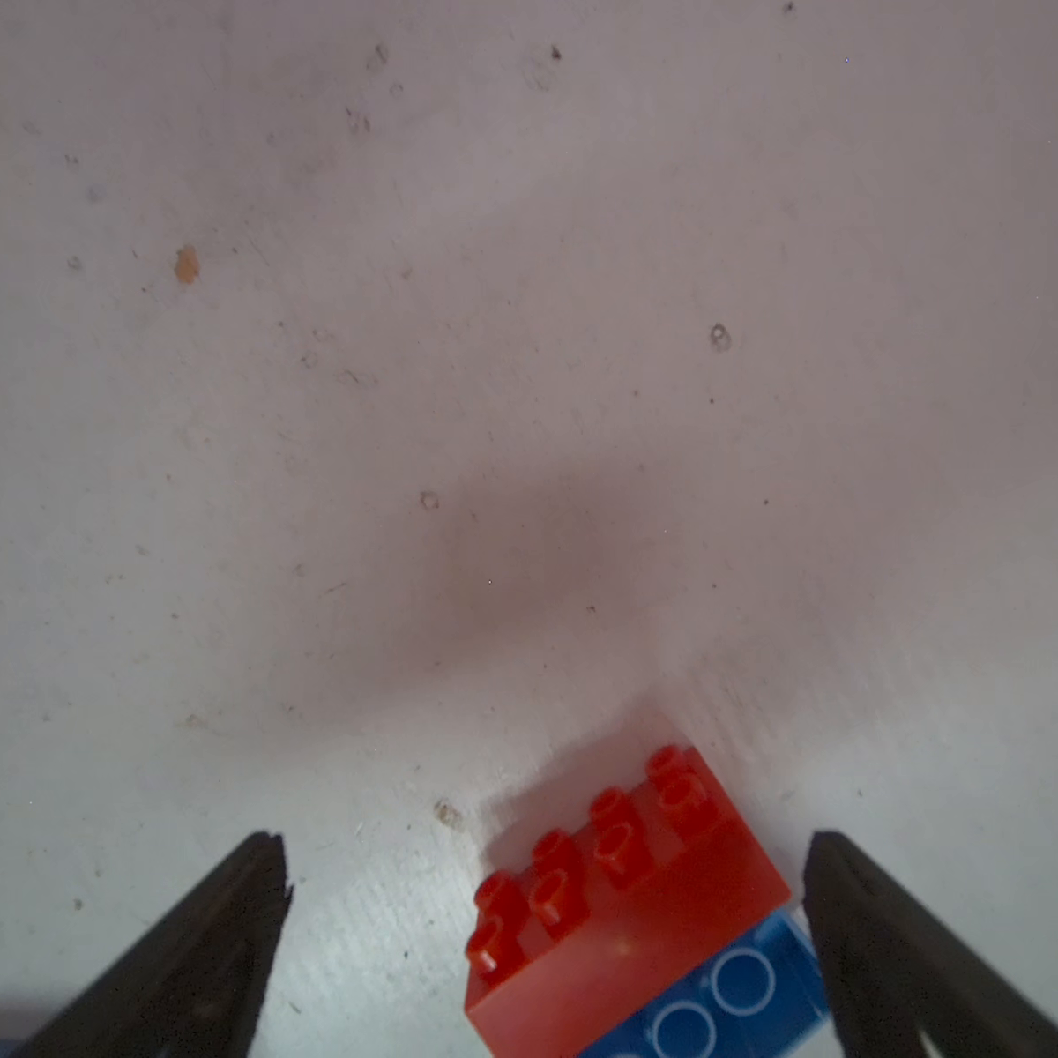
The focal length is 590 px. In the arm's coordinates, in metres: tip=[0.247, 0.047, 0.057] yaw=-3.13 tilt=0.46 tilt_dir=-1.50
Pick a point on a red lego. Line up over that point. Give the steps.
Red lego: at (627, 905)
Where the gripper would land: (539, 748)
Offset right in the picture ≈ 0.017 m
Offset up in the picture ≈ -0.017 m
Picture right, in the arm's axes = (cos(yaw), sin(yaw)) = (cos(-3.13), sin(-3.13)) = (-1.000, -0.012)
Picture up, in the arm's axes = (-sin(yaw), cos(yaw)) = (0.012, -1.000)
Move = offset right × picture right + offset up × picture up = 0.017 × (-1.000, -0.012) + (-0.017) × (0.012, -1.000) = (-0.017, 0.017) m
Goal = tip + move = (0.247, 0.047) + (-0.017, 0.017) = (0.230, 0.064) m
Distance to move = √((-0.017)² + 0.017²) = 0.024 m
Lined up already (within 0.02 m)? 0.024 ≥ 0.02, so no
